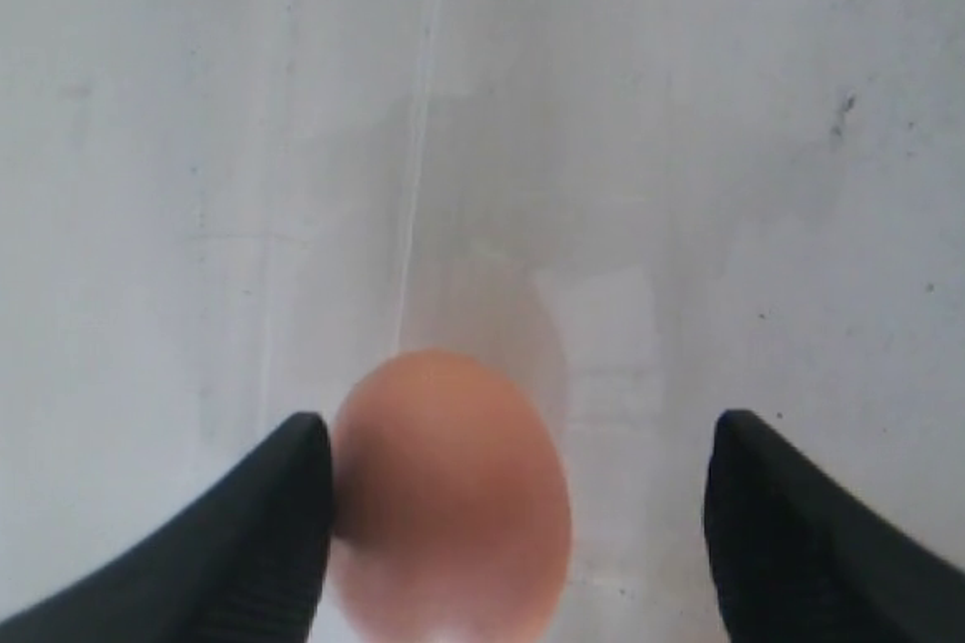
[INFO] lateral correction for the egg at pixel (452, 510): left 0.011 m
